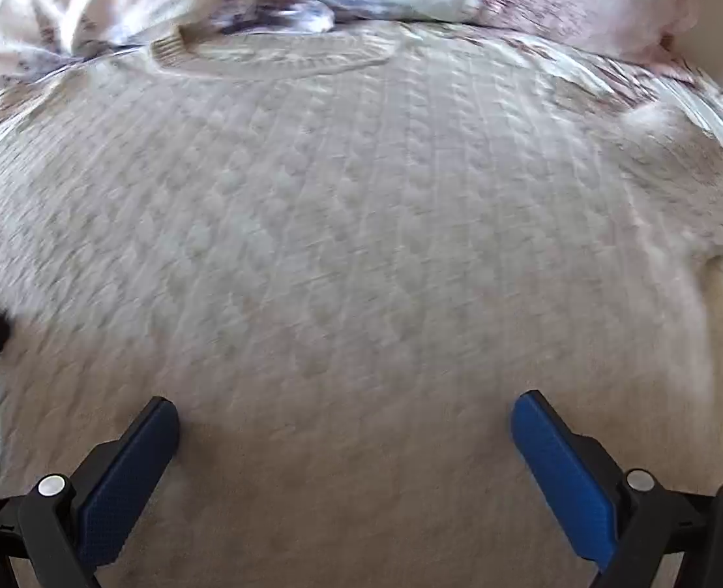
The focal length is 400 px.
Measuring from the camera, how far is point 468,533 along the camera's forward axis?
0.314 ft

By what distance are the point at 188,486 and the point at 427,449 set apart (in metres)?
0.072

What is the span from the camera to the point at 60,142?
199 mm

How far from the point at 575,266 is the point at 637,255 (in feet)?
0.120

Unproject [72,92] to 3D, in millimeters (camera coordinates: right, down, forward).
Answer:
(-245, -171, 246)

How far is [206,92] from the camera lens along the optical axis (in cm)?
22.2

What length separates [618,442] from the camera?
106 millimetres

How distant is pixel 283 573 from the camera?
0.089m

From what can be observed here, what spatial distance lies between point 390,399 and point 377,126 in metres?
0.139

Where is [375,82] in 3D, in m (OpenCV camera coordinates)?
(0.010, -0.129, 0.222)

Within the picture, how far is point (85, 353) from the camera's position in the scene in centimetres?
12.3

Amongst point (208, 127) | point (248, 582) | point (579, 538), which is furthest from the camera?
point (208, 127)

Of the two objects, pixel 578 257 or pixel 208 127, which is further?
pixel 208 127

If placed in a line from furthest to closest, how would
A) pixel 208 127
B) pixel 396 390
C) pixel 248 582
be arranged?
pixel 208 127 → pixel 396 390 → pixel 248 582

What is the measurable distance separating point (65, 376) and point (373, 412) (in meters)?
0.112

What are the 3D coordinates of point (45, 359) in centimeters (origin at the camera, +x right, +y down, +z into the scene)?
(-12.3, 2.6, 12.0)

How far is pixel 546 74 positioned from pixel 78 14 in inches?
16.27

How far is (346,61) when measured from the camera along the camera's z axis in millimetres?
243

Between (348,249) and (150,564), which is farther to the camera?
(348,249)

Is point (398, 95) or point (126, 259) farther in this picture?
point (398, 95)

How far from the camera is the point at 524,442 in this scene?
0.103 meters

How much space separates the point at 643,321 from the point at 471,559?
10.8cm

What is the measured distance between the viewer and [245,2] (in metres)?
0.270
